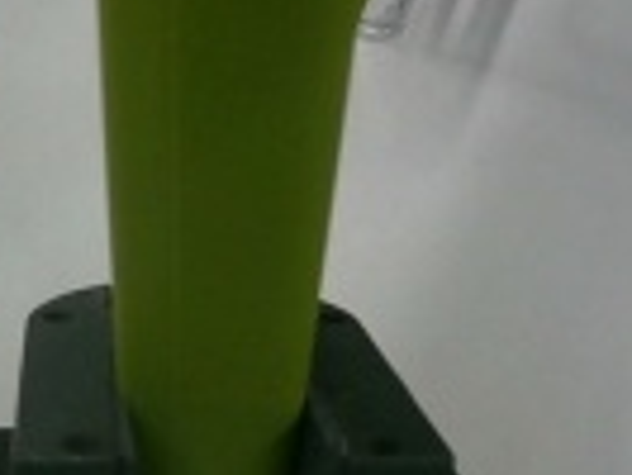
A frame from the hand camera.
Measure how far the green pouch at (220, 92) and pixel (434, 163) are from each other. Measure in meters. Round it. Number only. 0.20
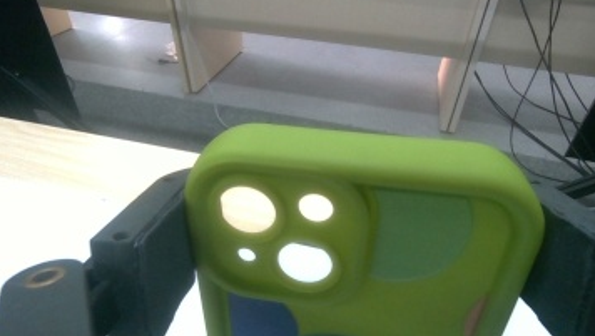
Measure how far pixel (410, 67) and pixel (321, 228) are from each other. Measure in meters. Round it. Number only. 2.21
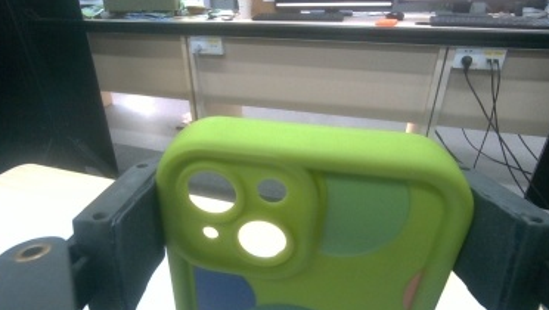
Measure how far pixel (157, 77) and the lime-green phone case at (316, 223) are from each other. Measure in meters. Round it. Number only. 1.86
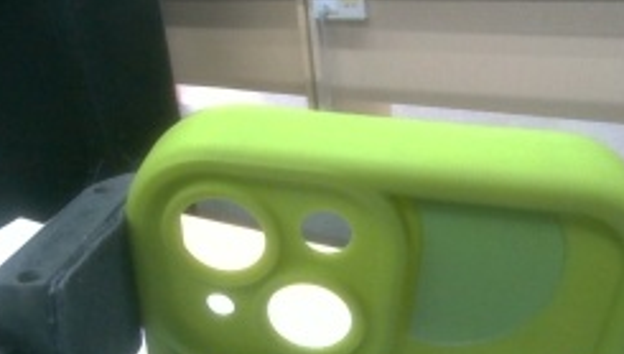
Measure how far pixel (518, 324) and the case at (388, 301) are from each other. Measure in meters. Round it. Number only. 0.02
